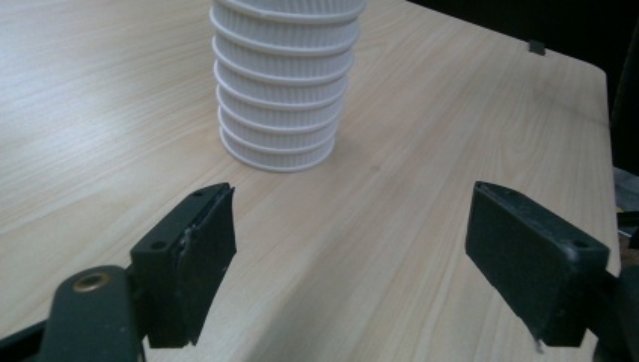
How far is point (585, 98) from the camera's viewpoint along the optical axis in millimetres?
363

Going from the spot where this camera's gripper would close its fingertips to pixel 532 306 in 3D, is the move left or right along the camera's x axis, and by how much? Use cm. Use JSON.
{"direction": "right", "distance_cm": 3.7}

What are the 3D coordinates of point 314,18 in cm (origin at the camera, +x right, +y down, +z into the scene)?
(-0.2, -6.9, 13.8)

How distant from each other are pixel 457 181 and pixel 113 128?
0.227 meters

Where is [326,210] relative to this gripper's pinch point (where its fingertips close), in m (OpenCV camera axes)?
(-0.006, 0.010, 0.072)

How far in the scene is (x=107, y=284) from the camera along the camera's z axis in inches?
2.35

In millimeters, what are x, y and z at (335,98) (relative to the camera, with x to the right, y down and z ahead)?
(10, -45, 182)

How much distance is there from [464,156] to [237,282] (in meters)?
0.187

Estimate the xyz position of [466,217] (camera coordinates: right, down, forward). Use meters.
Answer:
(0.090, 0.023, 0.197)

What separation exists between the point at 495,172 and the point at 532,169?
37mm

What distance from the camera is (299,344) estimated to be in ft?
0.431

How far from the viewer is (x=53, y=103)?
0.214 meters

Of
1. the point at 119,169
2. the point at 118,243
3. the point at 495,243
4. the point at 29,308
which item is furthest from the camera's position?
the point at 119,169

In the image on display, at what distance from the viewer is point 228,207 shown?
0.093 meters

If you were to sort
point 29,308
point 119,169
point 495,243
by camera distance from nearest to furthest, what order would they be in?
point 495,243
point 29,308
point 119,169

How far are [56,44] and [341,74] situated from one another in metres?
0.255

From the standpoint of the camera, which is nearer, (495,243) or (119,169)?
(495,243)

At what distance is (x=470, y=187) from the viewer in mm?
218

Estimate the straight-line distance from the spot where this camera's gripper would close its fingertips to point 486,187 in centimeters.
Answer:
4.3

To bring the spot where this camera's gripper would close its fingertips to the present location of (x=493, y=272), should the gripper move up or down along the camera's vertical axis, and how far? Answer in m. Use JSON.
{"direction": "down", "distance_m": 0.018}

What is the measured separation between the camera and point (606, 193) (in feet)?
0.784

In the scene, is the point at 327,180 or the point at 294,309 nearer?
the point at 294,309

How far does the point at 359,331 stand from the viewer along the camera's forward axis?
0.139m

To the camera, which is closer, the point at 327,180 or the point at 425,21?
the point at 327,180

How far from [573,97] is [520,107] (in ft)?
0.320

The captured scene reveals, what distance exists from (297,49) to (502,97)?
0.268 metres

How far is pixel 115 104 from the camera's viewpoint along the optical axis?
0.734 feet
